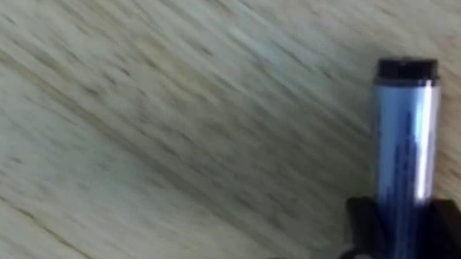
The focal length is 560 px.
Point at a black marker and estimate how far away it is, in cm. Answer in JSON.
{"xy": [406, 131], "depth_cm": 15.3}
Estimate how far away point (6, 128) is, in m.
0.177
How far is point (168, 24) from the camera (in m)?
0.166
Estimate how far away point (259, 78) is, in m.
0.169
